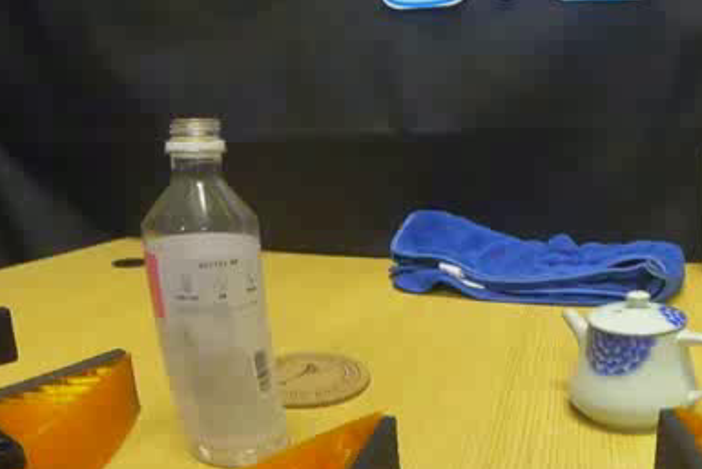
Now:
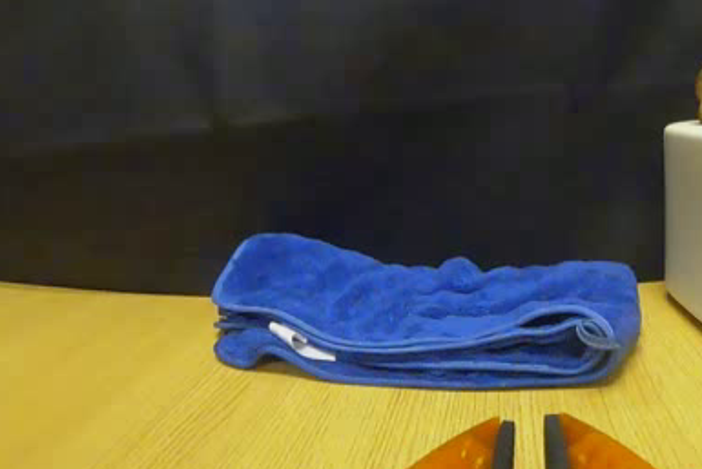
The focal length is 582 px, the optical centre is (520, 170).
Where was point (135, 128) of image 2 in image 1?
[329, 128]
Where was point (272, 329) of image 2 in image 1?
[442, 267]
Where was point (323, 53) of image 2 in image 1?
[479, 87]
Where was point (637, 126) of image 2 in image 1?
[693, 152]
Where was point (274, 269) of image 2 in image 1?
[433, 234]
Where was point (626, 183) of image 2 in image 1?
[679, 189]
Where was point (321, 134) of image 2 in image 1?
[473, 142]
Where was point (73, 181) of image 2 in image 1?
[267, 163]
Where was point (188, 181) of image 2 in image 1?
[367, 169]
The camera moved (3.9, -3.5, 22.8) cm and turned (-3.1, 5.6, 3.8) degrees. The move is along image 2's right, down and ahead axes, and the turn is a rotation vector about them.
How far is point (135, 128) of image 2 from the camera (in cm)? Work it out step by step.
Same point in image 1: (329, 128)
Lens distortion: too large to triangulate
Estimated depth ≈ 45.1 cm
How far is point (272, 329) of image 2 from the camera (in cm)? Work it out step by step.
Same point in image 1: (442, 267)
Lens distortion: too large to triangulate
Estimated depth ≈ 36.8 cm
